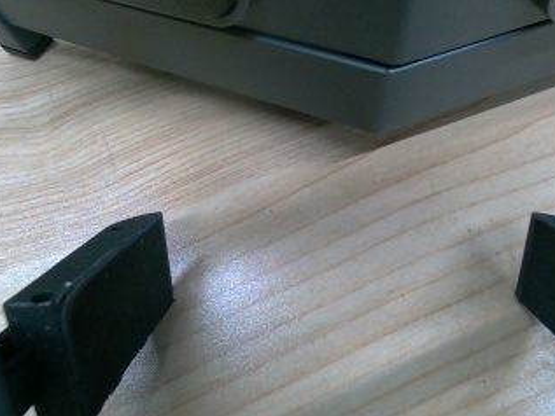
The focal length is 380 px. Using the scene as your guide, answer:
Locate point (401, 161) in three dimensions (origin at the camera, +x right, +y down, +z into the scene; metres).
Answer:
(0.051, -0.019, 0.153)

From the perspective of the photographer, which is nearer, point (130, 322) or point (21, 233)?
point (130, 322)

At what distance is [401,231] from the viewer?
13.8 centimetres

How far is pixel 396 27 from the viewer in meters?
0.096

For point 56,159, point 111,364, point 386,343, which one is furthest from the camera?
point 56,159

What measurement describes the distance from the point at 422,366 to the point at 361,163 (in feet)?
0.258

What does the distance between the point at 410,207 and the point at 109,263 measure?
4.22 inches

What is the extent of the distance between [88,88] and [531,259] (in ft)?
0.612

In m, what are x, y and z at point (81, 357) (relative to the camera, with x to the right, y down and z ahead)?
(-0.035, 0.027, 0.071)

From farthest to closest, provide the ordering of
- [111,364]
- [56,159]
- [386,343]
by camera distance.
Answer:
[56,159] → [386,343] → [111,364]

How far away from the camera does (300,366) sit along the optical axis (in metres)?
0.119

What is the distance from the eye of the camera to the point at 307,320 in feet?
0.410

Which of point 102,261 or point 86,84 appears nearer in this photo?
point 102,261

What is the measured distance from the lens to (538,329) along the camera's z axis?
4.45 inches

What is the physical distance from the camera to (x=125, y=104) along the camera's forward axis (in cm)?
17.3

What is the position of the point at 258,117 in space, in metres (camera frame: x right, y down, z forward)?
(-0.008, -0.039, 0.166)

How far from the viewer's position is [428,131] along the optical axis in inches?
6.23

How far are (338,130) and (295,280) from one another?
2.73 inches

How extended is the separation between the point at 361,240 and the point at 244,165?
0.056 m

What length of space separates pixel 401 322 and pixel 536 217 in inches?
2.12

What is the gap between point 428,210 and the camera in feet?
0.466

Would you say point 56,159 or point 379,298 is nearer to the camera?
point 379,298

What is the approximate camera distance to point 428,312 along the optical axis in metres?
0.121
